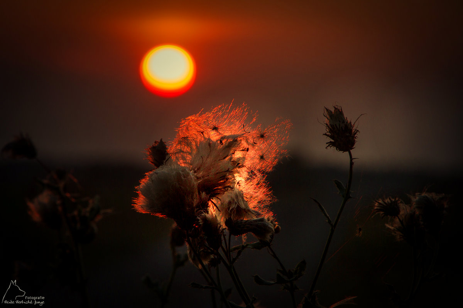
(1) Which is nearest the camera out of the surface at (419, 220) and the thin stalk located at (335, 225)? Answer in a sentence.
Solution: Between the surface at (419, 220) and the thin stalk located at (335, 225), the one that comes first in depth is the thin stalk located at (335, 225).
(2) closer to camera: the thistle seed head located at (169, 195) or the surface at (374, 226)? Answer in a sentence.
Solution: Looking at the thistle seed head located at (169, 195) and the surface at (374, 226), the camera sits closer to the thistle seed head located at (169, 195).
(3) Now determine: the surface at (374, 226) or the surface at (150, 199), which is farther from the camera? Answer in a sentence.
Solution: Between the surface at (374, 226) and the surface at (150, 199), the one lying at greater depth is the surface at (374, 226).
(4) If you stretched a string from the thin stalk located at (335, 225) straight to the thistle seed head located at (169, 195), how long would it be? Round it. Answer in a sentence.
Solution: Going straight from the thin stalk located at (335, 225) to the thistle seed head located at (169, 195) covers 6 cm.
